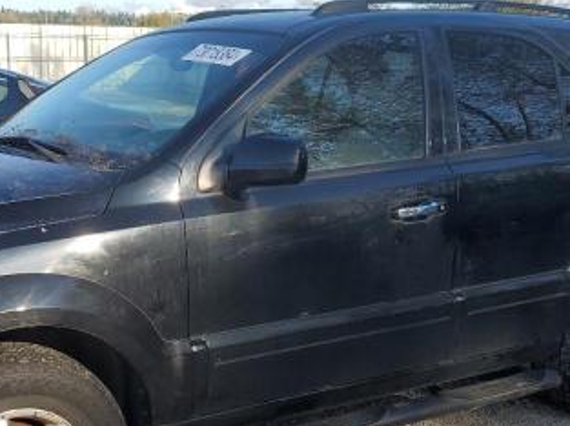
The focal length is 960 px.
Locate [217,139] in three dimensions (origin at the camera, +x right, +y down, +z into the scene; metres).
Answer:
(-0.23, -0.25, 3.34)

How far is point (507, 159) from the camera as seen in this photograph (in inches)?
162

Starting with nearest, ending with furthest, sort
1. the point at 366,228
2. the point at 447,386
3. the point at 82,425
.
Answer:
the point at 82,425 → the point at 366,228 → the point at 447,386

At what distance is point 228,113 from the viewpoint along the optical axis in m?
3.39

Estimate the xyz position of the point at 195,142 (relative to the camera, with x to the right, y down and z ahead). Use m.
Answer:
(-0.31, -0.24, 3.31)

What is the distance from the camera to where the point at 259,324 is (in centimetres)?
339

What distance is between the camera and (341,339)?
142 inches

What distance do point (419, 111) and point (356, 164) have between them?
0.42 meters

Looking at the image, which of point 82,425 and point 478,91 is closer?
point 82,425

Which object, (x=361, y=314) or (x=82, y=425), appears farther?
(x=361, y=314)

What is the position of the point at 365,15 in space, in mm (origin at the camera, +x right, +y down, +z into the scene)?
(315, -784, 3933)

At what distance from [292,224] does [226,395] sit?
0.65m

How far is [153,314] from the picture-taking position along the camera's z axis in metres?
3.13

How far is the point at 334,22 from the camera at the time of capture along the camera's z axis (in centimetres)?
380

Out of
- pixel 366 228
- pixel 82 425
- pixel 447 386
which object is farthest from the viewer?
pixel 447 386

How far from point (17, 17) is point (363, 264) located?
5111 centimetres

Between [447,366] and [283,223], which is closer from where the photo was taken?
[283,223]

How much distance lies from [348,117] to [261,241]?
26.7 inches

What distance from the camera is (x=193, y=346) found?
3235 millimetres

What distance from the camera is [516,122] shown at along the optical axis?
4.24 meters

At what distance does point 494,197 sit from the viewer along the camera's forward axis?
13.2ft

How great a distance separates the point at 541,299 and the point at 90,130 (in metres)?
2.08

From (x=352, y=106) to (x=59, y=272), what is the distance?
140cm
